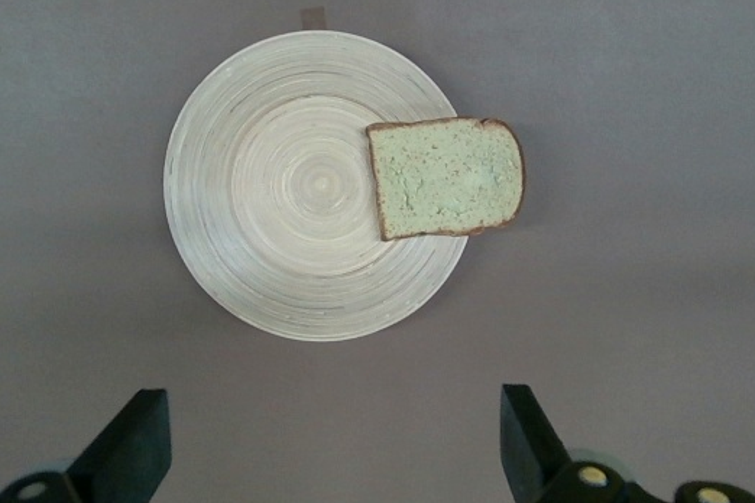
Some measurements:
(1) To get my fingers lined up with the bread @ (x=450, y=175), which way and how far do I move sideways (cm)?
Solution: right by 8.2 cm
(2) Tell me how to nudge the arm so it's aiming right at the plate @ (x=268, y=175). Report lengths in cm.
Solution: left by 9.6 cm and up by 3.7 cm
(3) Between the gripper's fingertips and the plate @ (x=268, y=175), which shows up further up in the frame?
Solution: the plate @ (x=268, y=175)
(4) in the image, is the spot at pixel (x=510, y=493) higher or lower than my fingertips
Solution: lower
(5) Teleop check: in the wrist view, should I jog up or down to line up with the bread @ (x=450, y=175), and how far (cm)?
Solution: up by 4.0 cm
